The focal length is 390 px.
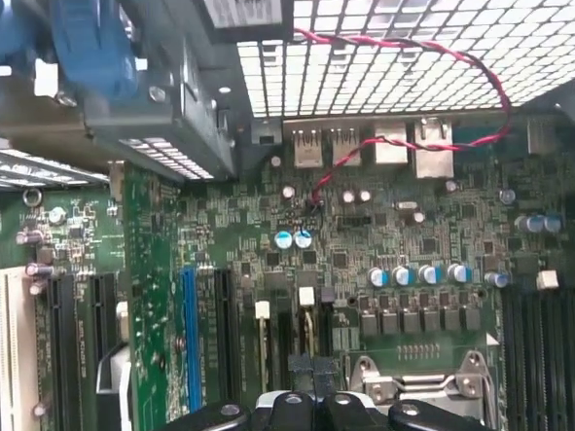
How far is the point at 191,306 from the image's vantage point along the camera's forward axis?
0.187 m

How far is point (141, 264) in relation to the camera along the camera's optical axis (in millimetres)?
131

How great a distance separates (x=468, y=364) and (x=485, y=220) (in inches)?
2.90

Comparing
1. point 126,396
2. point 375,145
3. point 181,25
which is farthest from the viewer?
point 375,145

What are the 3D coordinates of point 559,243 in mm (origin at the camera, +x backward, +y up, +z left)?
(-196, -15, -140)

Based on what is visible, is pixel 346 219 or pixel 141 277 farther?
pixel 346 219

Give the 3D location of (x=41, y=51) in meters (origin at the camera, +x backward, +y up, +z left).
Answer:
(-0.083, 0.036, 0.053)

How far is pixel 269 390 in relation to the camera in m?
0.188

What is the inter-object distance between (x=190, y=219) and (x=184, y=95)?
0.364 feet

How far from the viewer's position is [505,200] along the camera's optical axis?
0.196m

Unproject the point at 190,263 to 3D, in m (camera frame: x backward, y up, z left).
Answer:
(-0.194, -0.024, 0.049)

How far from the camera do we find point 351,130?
17.6cm

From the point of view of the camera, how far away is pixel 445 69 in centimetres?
11.8

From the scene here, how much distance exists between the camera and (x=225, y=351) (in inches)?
7.33

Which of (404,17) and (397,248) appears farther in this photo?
(397,248)

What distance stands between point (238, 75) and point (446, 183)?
11.9cm

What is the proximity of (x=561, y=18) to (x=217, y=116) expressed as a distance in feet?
0.331

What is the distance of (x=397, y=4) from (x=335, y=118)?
0.268 feet

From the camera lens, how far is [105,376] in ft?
0.414

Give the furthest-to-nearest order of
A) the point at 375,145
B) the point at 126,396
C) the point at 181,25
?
the point at 375,145, the point at 126,396, the point at 181,25

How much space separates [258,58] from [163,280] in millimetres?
94

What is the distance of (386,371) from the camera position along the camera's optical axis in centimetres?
19.2
